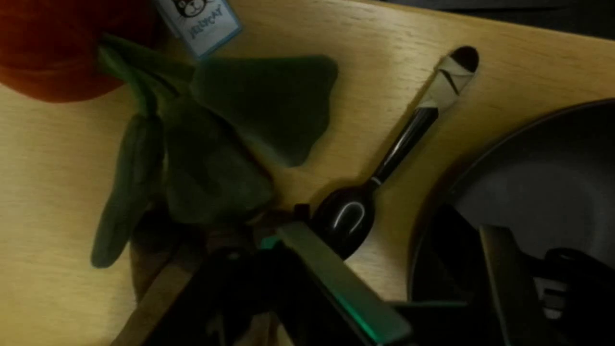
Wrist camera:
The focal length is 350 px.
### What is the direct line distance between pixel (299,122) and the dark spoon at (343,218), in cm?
Around 6.3 cm.

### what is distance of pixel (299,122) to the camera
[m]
Around 0.201 m.

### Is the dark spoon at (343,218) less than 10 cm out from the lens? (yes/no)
No.

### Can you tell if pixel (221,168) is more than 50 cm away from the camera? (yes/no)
No.

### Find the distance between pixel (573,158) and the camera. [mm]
Around 197 mm.

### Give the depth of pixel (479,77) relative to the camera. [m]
Around 0.202 m.

